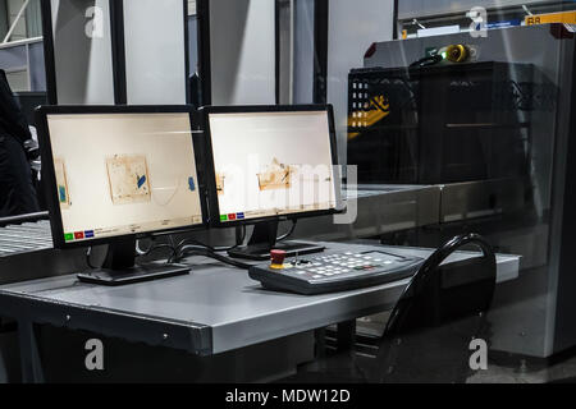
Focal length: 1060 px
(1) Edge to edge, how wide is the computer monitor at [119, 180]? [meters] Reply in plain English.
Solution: Measured across, the computer monitor at [119, 180] comes to 0.46 m.
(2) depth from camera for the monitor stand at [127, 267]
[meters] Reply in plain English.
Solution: The depth at the monitor stand at [127, 267] is 2.74 m.
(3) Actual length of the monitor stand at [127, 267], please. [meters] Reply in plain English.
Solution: A ruler laid along the monitor stand at [127, 267] would read about 0.28 m.
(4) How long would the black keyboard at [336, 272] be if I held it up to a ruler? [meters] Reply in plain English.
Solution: In real life, the black keyboard at [336, 272] is about 0.42 m long.
